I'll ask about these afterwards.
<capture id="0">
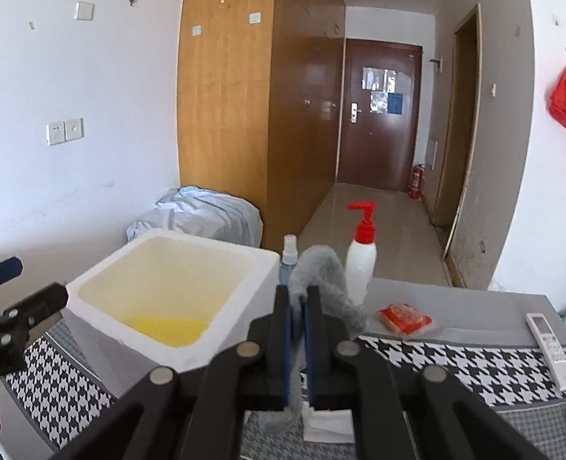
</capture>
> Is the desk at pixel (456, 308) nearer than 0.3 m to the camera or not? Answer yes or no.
No
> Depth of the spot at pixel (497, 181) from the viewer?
1.19 m
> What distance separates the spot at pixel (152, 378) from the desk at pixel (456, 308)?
0.52 m
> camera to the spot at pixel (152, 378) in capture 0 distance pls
0.06 m
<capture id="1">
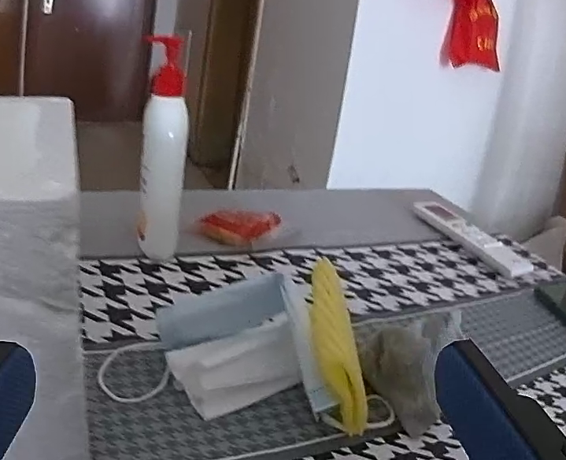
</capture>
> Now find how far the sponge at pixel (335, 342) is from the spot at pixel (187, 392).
0.10 m
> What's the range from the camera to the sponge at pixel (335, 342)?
0.26 m
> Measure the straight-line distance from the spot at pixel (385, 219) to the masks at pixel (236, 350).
0.38 m
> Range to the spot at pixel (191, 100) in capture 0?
1.42 m
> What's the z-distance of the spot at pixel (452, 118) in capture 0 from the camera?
2.12 m
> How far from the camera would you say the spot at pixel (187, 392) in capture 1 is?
0.28 m
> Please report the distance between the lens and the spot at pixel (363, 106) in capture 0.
3.35 m
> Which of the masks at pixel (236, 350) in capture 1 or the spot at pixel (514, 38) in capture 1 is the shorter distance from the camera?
The masks at pixel (236, 350) in capture 1
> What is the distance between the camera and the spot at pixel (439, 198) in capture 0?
2.47 m
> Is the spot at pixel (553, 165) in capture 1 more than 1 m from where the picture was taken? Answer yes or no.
Yes
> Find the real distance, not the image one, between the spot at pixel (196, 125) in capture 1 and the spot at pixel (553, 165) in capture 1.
2.12 m
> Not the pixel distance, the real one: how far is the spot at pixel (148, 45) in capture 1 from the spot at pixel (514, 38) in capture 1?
2.85 m
